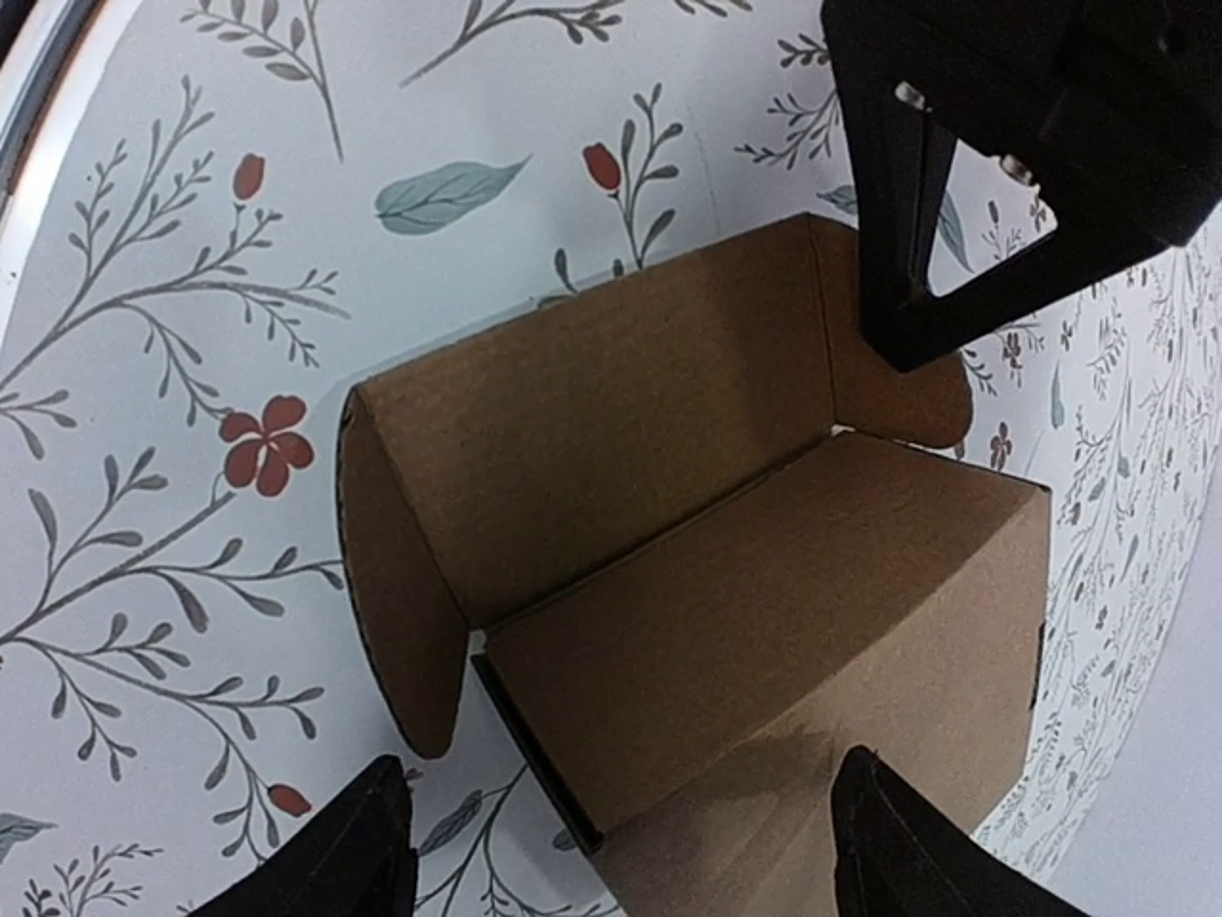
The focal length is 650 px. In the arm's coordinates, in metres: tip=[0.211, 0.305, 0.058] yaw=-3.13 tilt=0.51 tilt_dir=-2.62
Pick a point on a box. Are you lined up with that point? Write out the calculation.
Box: pixel (718, 593)
Going straight down, the gripper lands at: (621, 790)
Gap right in the picture ≈ 0.029 m
Gap up in the picture ≈ 0.023 m
Picture right, in the arm's axes = (cos(yaw), sin(yaw)) = (cos(-3.13), sin(-3.13)) = (-1.000, -0.012)
Picture up, in the arm's axes = (-sin(yaw), cos(yaw)) = (0.012, -1.000)
Move = gap right × picture right + gap up × picture up = 0.029 × (-1.000, -0.012) + 0.023 × (0.012, -1.000) = (-0.029, -0.023) m
Target = tip + move = (0.211, 0.305) + (-0.029, -0.023) = (0.182, 0.282) m
Length of the move = √((-0.029)² + (-0.023)²) = 0.037 m
Lined up (within 0.02 m)? 0.037 ≥ 0.02, so no
